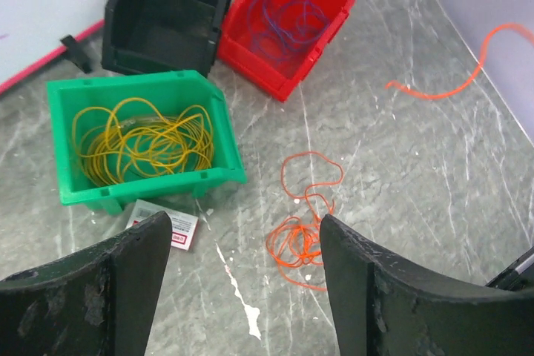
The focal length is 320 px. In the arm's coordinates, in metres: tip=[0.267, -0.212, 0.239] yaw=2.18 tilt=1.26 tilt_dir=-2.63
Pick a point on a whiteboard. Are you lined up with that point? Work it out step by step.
Whiteboard: pixel (4, 33)
Spot straight below the gripper: (194, 265)
Error right in the picture ≈ -0.213 m
Error up in the picture ≈ 0.211 m
Picture right, in the arm's axes = (cos(yaw), sin(yaw)) = (cos(2.18), sin(2.18)) = (-0.572, 0.820)
Picture up, in the arm's axes = (-sin(yaw), cos(yaw)) = (-0.820, -0.572)
Move = error right * picture right + error up * picture up = -0.213 * (-0.572, 0.820) + 0.211 * (-0.820, -0.572) = (-0.051, -0.295) m
Goal = tip + move = (0.267, -0.212) + (-0.051, -0.295) = (0.216, -0.507) m
Distance to move = sqrt((-0.051)^2 + (-0.295)^2) = 0.299 m
Lined up (within 0.02 m)? 0.299 >= 0.02, so no
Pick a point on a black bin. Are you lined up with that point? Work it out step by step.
Black bin: pixel (161, 33)
Spot straight below the gripper: (194, 265)
Error right in the picture ≈ -0.070 m
Error up in the picture ≈ 0.303 m
Picture right, in the arm's axes = (cos(yaw), sin(yaw)) = (cos(2.18), sin(2.18)) = (-0.572, 0.820)
Picture up, in the arm's axes = (-sin(yaw), cos(yaw)) = (-0.820, -0.572)
Move = error right * picture right + error up * picture up = -0.070 * (-0.572, 0.820) + 0.303 * (-0.820, -0.572) = (-0.208, -0.231) m
Goal = tip + move = (0.267, -0.212) + (-0.208, -0.231) = (0.059, -0.443) m
Distance to move = sqrt((-0.208)^2 + (-0.231)^2) = 0.311 m
Lined up (within 0.02 m)? 0.311 >= 0.02, so no
